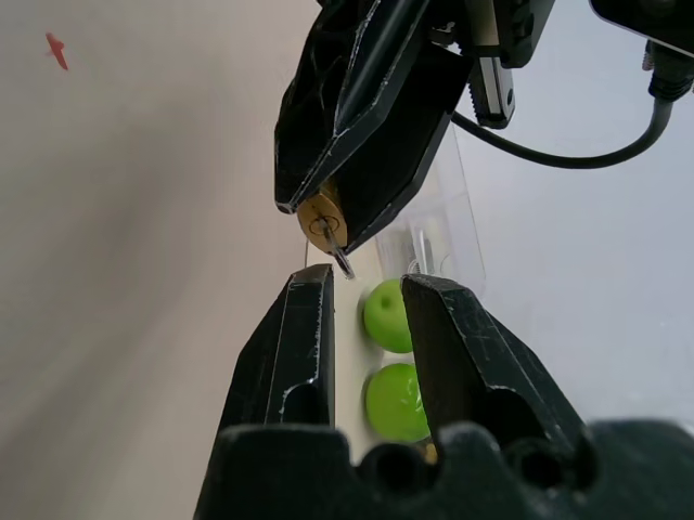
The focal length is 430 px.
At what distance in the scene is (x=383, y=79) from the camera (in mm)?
97

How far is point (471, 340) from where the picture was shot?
0.069m

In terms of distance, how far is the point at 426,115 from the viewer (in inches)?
5.24

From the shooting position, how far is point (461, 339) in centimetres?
6.9

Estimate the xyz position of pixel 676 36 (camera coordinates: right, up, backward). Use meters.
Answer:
(0.085, 0.057, -0.109)

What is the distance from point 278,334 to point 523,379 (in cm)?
3.9

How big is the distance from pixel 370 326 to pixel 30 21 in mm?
327

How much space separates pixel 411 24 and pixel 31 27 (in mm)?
171

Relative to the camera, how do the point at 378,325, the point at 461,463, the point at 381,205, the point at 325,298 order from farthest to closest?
the point at 378,325
the point at 381,205
the point at 325,298
the point at 461,463

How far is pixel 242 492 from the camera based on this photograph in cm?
5.3

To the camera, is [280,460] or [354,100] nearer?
[280,460]

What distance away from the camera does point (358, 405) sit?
1.318 feet

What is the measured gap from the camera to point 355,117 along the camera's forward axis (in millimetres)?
93

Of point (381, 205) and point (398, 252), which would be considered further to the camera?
point (398, 252)

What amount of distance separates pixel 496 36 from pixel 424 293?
0.074 meters

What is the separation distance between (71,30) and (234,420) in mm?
212

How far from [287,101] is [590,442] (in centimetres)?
9.0

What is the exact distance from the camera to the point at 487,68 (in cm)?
13.0

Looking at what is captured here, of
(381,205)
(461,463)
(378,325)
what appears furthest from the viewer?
(378,325)

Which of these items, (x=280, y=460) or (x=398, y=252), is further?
(x=398, y=252)

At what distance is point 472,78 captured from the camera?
0.448ft

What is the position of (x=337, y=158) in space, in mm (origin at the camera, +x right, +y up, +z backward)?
(-1, 22, -95)

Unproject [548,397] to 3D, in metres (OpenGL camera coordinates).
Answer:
(0.031, -0.021, -0.064)
